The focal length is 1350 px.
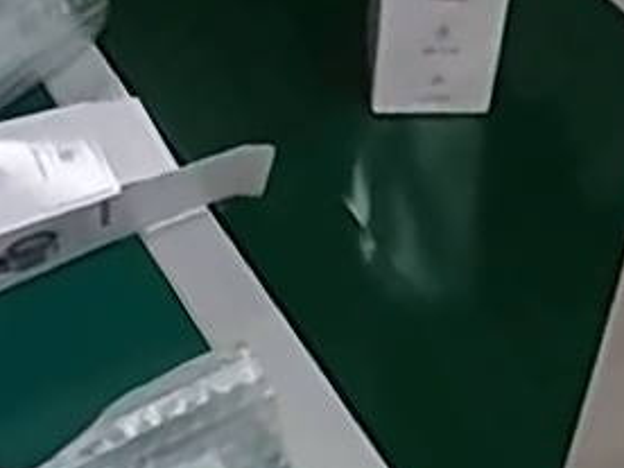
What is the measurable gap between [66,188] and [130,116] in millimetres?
55

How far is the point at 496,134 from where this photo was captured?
2.648 feet

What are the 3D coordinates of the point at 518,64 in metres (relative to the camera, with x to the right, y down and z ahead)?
(0.119, -0.097, 0.771)

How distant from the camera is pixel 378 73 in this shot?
30.72 inches

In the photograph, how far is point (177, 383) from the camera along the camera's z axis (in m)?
0.579

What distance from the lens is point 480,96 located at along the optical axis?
0.790 m

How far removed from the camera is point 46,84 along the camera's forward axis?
2.663ft

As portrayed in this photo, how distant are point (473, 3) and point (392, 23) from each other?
4.6 centimetres

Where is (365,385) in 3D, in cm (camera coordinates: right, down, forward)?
(3.7, 10.4, 93.8)

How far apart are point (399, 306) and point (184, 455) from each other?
0.359 meters

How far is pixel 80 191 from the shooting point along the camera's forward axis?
0.667 meters

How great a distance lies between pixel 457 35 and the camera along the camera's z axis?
758 millimetres

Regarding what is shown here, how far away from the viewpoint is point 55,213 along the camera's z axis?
2.183 feet

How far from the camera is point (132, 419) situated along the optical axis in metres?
0.565

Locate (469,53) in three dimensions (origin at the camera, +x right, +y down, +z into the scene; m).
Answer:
(0.090, -0.103, 0.767)
